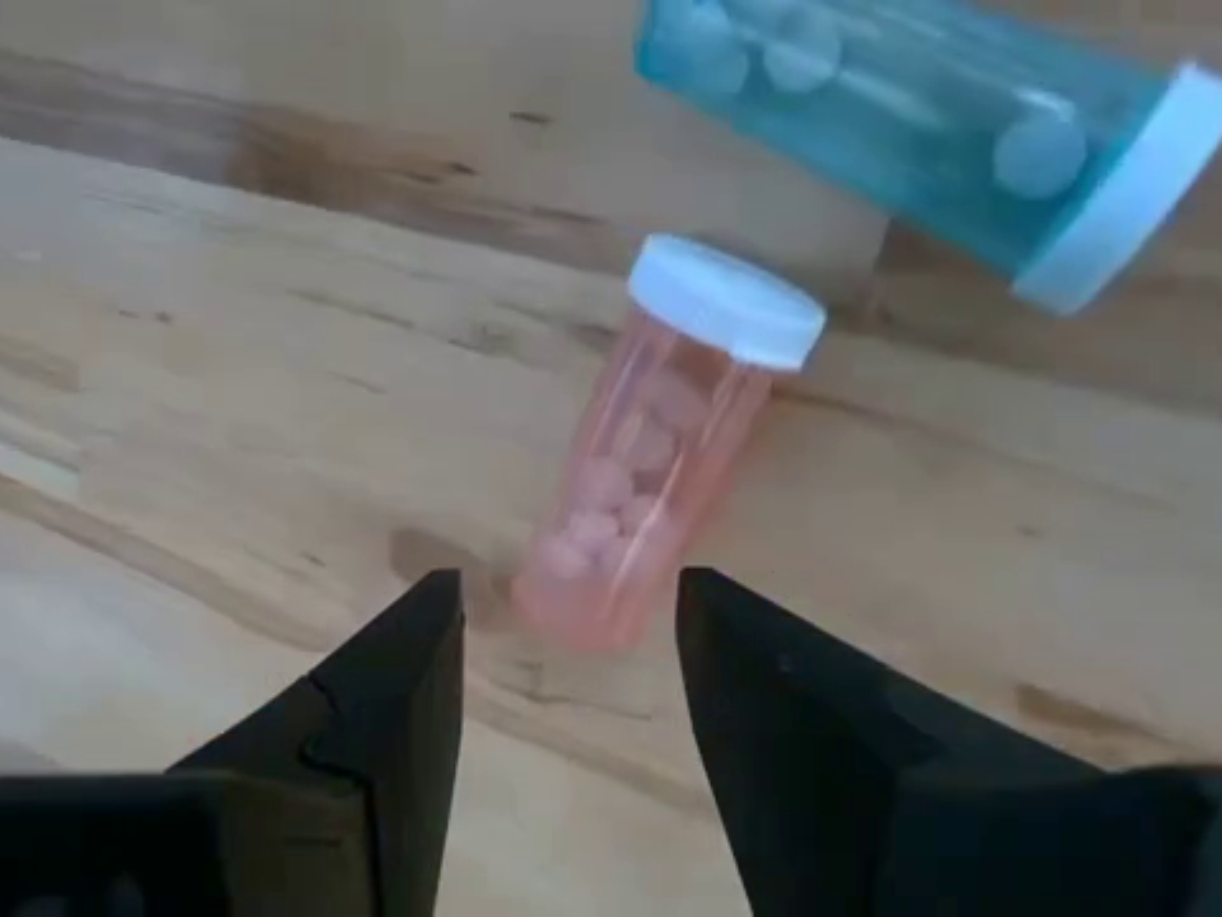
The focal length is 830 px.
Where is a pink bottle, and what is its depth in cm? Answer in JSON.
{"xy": [724, 329], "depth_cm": 10.6}
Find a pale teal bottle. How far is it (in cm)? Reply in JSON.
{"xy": [1024, 141], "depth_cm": 9.2}
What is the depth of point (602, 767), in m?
0.161
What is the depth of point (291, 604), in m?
0.186
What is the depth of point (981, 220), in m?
0.096
